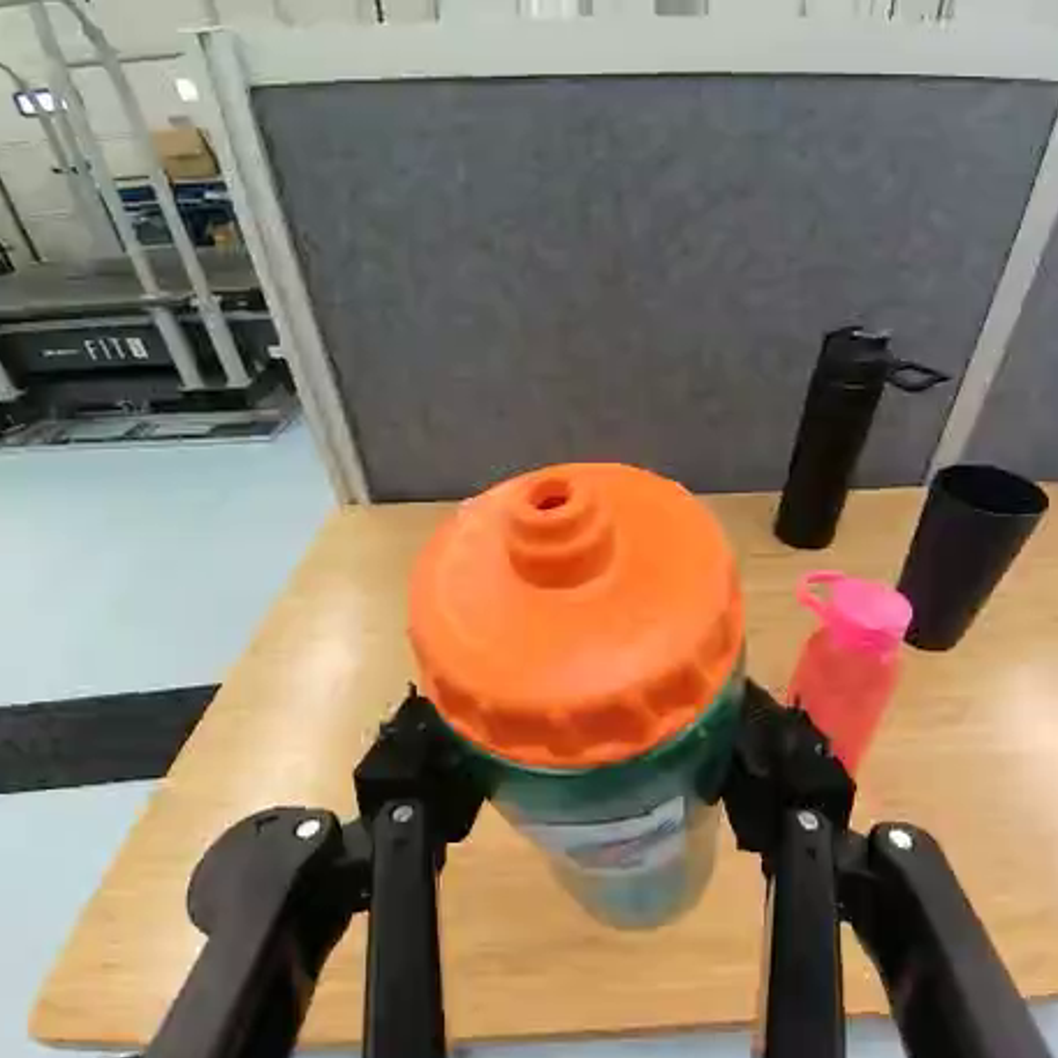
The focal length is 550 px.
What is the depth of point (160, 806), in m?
0.409
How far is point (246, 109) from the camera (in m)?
0.511
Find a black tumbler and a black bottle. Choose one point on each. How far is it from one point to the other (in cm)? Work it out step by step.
Black tumbler: at (950, 566), depth ~ 48.4 cm
Black bottle: at (857, 364), depth ~ 54.2 cm
Difference in the image plane ~ 20.8 cm
Depth difference = 54.2 - 48.4 = 5.8 cm
Straight-line distance = sqrt(difference in the image plane**2 + depth difference**2) = sqrt(20.8**2 + 5.8**2) = 21.6 cm
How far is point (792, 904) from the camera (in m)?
0.104
